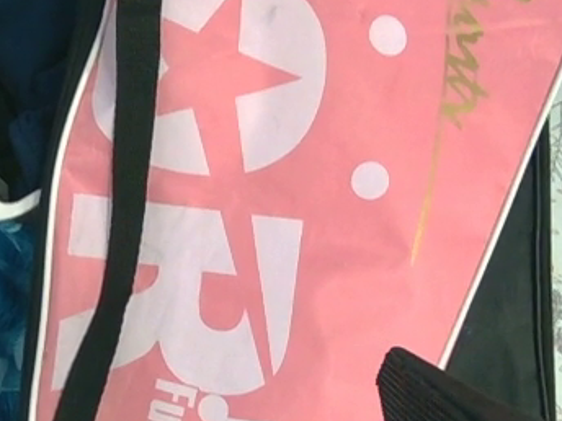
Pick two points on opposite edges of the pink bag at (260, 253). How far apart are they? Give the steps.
Actual size ≈ 18.8 cm
Opposite edges: (47, 214), (469, 293)
Size in the image = √((469 - 47)² + (293 - 214)²) = 429 px
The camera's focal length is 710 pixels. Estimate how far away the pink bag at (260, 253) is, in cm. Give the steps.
Distance = focal length · actual size / size in the image = 710 · 18.8 / 429 = 31.1 cm
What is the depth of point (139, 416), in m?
0.307
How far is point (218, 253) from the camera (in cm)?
30.8
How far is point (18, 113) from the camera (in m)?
0.361
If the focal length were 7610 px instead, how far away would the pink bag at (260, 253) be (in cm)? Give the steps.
Distance = focal length · actual size / size in the image = 7610 · 18.8 / 429 = 333.5 cm
